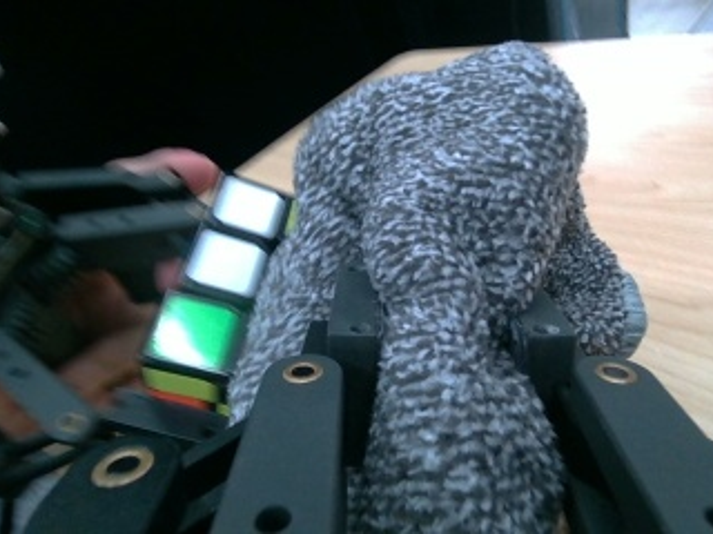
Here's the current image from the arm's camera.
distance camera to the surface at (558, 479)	6.4 cm
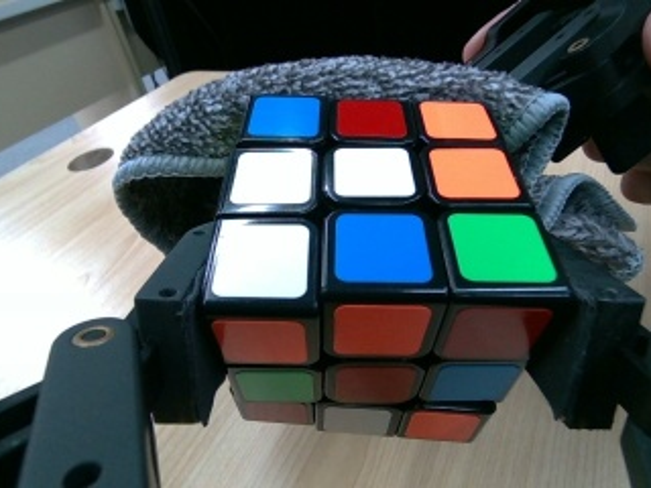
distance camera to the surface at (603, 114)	12.6 cm
